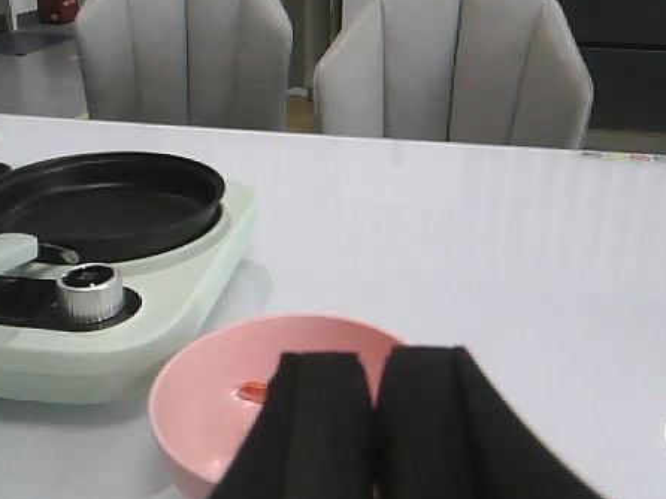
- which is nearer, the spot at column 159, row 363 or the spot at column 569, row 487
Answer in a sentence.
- That's the spot at column 569, row 487.
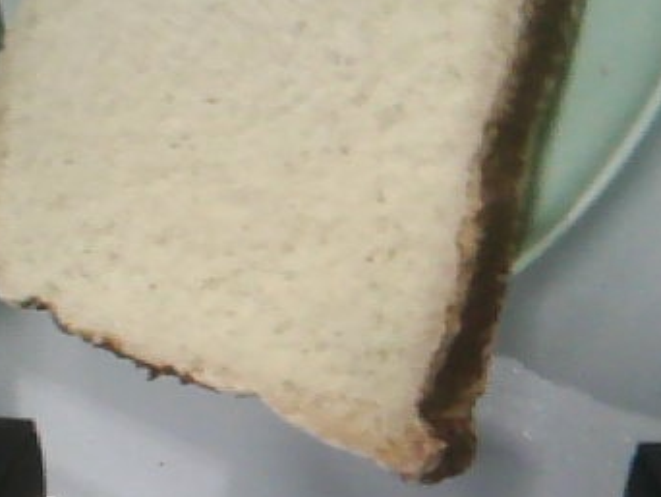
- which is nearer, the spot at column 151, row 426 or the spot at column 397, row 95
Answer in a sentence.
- That's the spot at column 397, row 95.
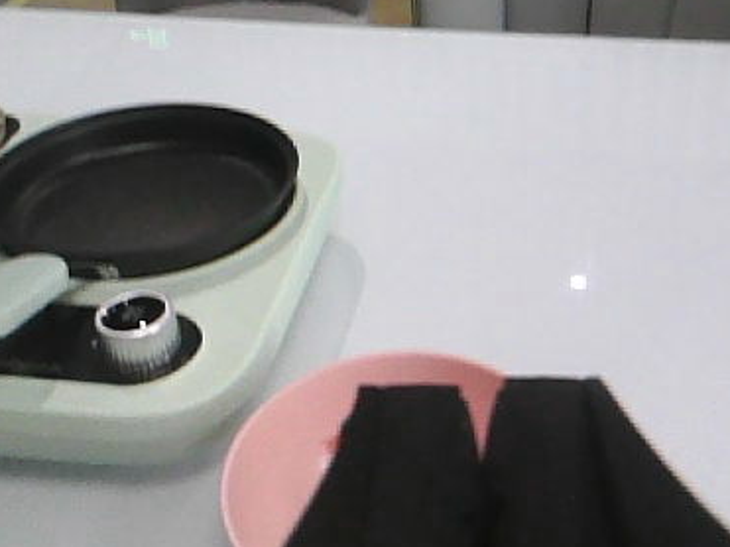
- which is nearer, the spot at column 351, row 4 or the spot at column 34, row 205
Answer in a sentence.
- That's the spot at column 34, row 205.
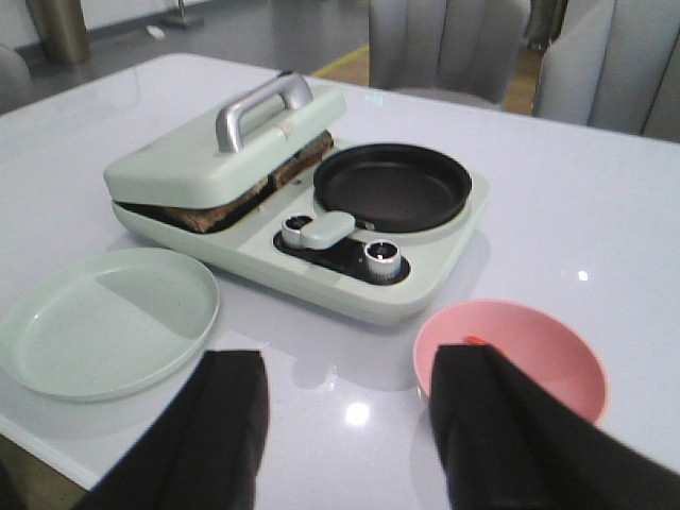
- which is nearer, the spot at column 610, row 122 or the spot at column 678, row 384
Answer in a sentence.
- That's the spot at column 678, row 384.
